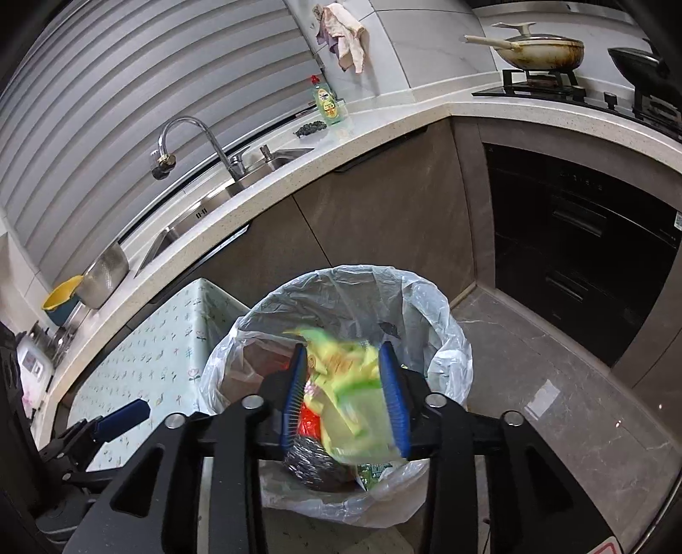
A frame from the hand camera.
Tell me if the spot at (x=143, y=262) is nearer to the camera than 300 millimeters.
No
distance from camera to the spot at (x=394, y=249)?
732 millimeters
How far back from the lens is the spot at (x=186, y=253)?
472 millimeters
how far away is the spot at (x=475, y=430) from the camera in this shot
66 millimeters
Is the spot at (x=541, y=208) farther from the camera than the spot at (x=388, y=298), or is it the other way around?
The spot at (x=541, y=208)
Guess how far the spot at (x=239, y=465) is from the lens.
51 millimeters
